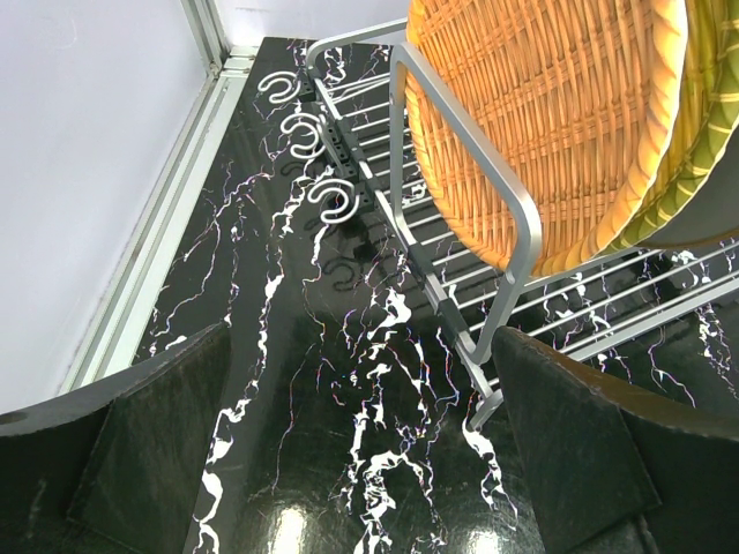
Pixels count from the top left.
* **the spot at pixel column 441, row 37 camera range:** 0.243 m
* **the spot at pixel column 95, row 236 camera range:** 0.475 m
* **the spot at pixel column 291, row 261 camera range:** 0.462 m
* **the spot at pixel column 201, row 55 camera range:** 0.643 m
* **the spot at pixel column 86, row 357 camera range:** 0.452 m
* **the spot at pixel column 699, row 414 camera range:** 0.077 m
